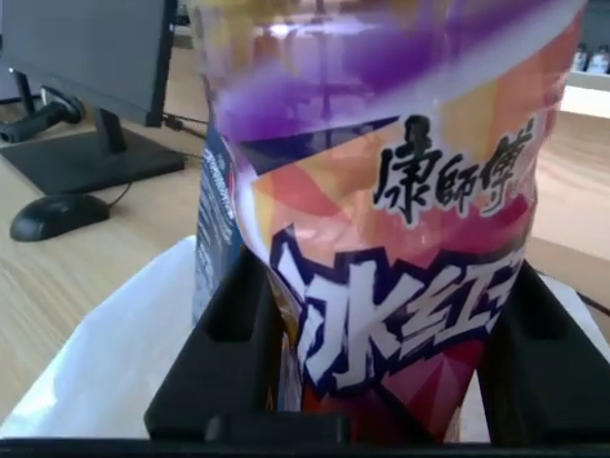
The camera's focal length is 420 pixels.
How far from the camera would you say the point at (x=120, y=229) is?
Its depth is about 40 centimetres.
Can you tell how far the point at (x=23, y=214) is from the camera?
Looks like 38 centimetres.
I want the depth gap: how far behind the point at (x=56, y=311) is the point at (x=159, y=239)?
My estimate is 8 centimetres.
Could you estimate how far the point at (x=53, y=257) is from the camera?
36 centimetres, roughly.
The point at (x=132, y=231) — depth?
40 centimetres or so.
